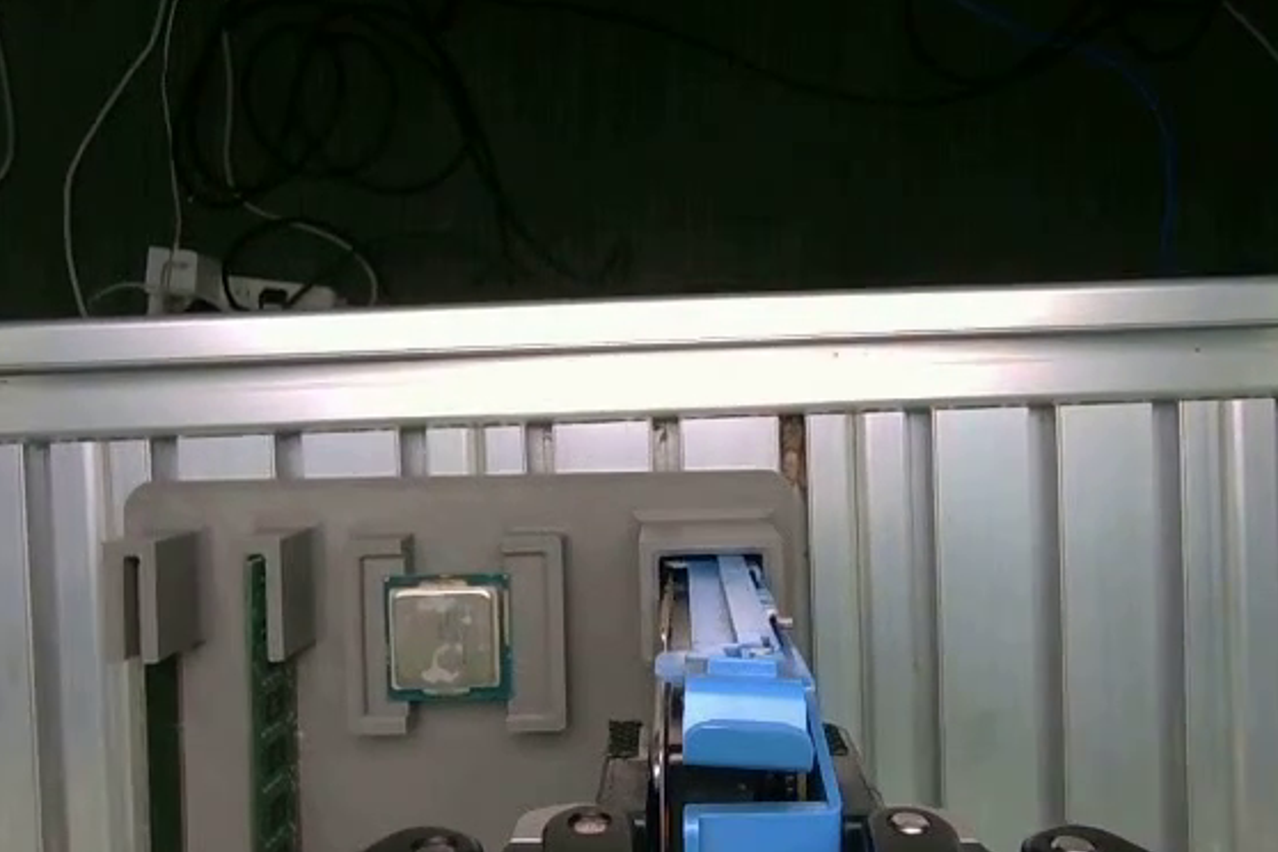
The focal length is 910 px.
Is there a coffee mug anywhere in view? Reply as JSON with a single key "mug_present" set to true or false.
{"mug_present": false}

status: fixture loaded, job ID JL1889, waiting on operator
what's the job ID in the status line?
JL1889

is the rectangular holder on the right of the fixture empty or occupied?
Occupied

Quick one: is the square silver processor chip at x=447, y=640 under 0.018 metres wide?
no

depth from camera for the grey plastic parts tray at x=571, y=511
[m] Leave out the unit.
0.278

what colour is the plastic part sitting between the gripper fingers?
Light blue

